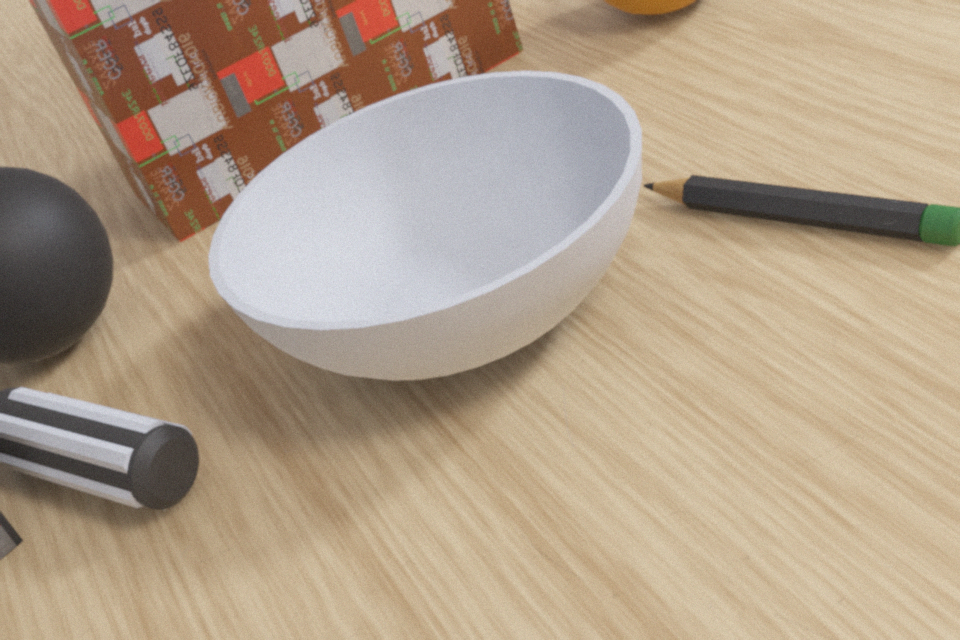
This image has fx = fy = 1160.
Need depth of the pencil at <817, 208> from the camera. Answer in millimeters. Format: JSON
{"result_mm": 330}
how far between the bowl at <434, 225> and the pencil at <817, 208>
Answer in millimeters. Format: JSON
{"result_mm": 123}
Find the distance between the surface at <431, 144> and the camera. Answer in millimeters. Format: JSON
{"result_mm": 387}
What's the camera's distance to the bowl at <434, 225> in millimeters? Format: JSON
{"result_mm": 384}
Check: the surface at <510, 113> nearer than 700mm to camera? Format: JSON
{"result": true}
